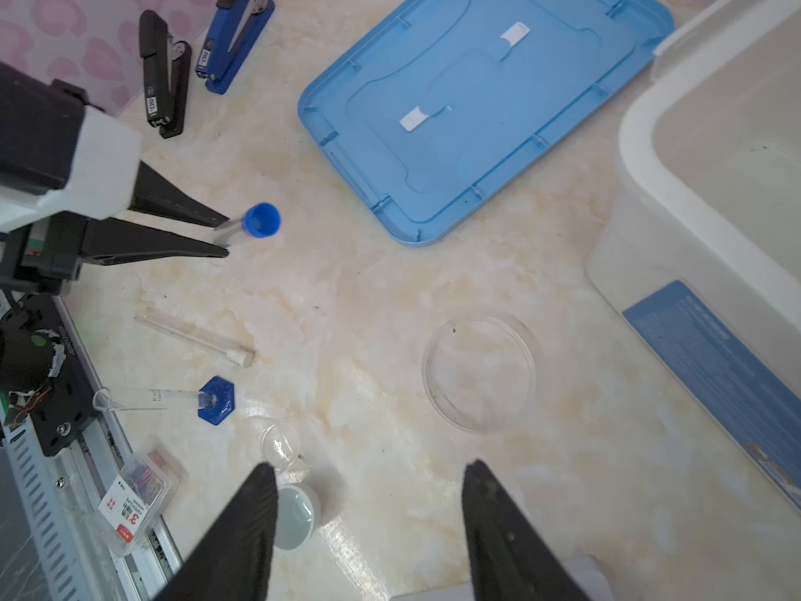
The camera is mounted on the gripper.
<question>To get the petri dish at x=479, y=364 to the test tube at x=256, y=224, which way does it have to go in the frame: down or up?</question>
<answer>Up</answer>
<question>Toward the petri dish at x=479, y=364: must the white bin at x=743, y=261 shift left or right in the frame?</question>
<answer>Left</answer>
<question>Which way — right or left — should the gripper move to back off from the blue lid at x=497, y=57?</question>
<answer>Left</answer>
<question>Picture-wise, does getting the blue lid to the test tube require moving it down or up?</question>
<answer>Down</answer>
